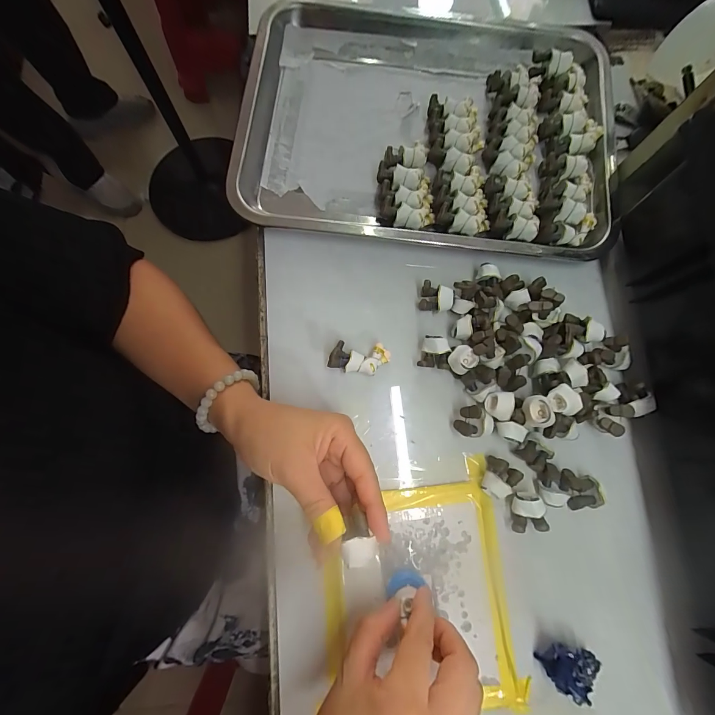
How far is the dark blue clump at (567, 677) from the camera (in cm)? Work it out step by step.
Edge pixels: (533, 654), (599, 671)
Real size ~ 4.8 cm
Size in pixels = sqrt((599 - 533)**2 + (671 - 654)**2) = 68 px
Focal length ~ 340 px
Distance = focal length * real size / size in pixels = 340 * 4.8 / 68 = 24.0 cm
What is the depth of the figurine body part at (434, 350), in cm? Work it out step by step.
Edge pixels: (420, 350), (452, 350)
Real size ~ 2.7 cm
Size in pixels = 452 - 420 = 32 px
Distance = focal length * real size / size in pixels = 340 * 2.7 / 32 = 28.7 cm
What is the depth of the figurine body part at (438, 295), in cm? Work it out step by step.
Edge pixels: (419, 296), (454, 296)
Real size ~ 3.1 cm
Size in pixels = 454 - 419 = 35 px
Distance = focal length * real size / size in pixels = 340 * 3.1 / 35 = 30.1 cm
